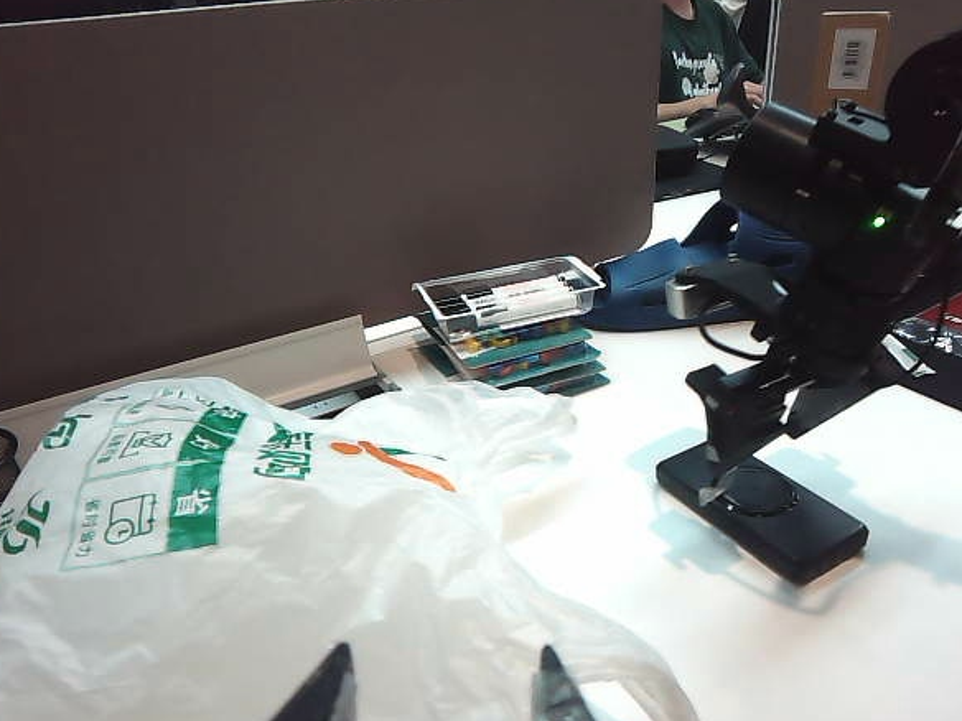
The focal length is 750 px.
How much do the fingers need to go left or right to get in line with the bag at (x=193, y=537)?

13.5 cm to the left.

tcp to the bag along the approach axis, how far

18.9 cm.

